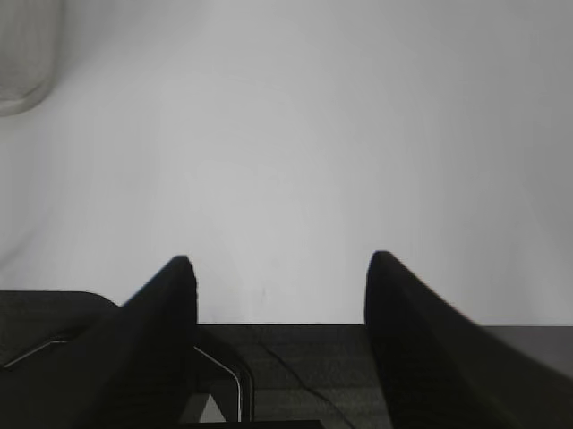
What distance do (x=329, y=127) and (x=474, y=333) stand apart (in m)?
0.335

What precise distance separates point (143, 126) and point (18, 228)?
13.7cm

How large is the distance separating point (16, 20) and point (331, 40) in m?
0.262

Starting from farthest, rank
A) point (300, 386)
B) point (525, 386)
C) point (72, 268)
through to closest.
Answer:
point (300, 386), point (72, 268), point (525, 386)

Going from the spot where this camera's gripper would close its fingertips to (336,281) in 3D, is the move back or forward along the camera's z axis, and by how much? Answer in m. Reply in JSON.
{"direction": "forward", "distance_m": 0.257}

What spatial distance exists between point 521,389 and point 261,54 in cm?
39.2

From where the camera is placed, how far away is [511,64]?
1.373 ft

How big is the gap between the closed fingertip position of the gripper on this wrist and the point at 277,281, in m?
0.260

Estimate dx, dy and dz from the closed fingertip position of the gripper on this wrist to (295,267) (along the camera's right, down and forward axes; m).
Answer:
(0.008, 0.035, 0.258)

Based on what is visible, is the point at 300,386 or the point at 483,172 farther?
the point at 300,386

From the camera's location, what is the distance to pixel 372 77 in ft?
1.355

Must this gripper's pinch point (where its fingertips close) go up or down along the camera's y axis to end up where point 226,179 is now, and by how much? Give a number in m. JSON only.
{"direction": "up", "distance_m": 0.043}

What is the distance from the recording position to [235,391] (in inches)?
35.04

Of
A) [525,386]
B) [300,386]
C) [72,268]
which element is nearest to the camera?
[525,386]

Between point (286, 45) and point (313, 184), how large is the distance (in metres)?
0.137

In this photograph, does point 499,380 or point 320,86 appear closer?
point 499,380

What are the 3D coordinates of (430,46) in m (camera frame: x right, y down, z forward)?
(0.135, -0.144, 0.420)

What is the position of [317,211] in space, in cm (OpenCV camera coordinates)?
(2.6, 1.2, 38.9)

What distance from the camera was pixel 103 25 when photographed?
0.416 meters

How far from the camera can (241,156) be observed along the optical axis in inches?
15.59

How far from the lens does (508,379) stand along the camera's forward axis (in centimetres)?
6.5

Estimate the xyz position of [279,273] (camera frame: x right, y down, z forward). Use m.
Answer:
(-0.007, 0.065, 0.378)

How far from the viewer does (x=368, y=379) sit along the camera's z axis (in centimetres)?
99.7

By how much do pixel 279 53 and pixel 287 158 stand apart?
0.103 meters

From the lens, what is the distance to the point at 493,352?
0.242 feet

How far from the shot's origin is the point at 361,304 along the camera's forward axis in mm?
375
